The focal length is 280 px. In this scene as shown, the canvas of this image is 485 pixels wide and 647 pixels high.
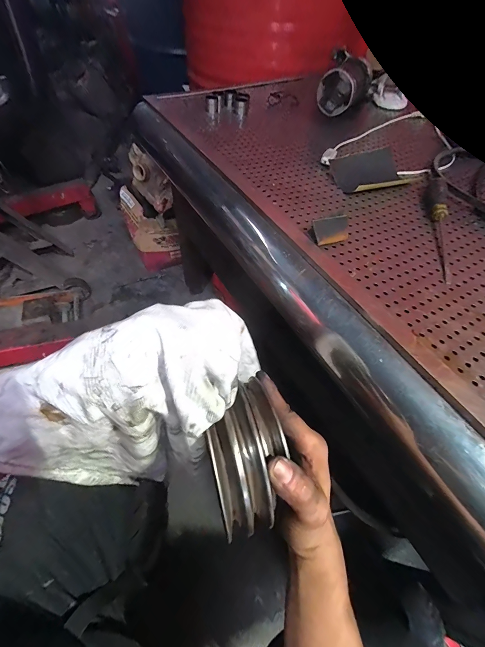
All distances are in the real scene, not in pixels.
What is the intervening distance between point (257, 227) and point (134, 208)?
98.5 cm

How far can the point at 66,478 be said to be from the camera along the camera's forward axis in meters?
0.300

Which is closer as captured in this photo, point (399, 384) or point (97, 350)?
point (97, 350)

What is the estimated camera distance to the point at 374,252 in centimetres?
41.3

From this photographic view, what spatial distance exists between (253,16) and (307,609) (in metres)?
1.281

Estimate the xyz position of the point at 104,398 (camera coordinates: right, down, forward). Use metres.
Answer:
(-0.096, 0.052, 0.197)

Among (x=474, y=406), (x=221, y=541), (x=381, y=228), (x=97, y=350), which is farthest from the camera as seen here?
(x=221, y=541)

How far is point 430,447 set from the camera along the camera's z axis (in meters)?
0.268

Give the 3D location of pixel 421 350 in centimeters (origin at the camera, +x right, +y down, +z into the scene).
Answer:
(18.4, 2.8, 29.3)

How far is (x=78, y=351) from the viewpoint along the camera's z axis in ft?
0.649

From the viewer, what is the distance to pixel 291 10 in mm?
808

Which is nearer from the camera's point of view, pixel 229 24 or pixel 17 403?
pixel 17 403

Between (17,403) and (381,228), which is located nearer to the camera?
(17,403)

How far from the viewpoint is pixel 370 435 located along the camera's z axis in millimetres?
697

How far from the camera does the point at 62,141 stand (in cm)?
141.4

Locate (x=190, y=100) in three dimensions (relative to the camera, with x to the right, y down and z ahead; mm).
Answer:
(-125, -536, 683)

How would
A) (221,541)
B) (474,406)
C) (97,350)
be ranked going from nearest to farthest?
(97,350), (474,406), (221,541)

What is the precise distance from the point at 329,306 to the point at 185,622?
0.738 metres

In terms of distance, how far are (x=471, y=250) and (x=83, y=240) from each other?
1523mm

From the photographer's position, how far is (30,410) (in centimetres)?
20.6

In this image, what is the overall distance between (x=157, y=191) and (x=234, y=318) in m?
0.884

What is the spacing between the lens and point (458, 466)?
256 millimetres

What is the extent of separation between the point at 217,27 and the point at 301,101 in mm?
439
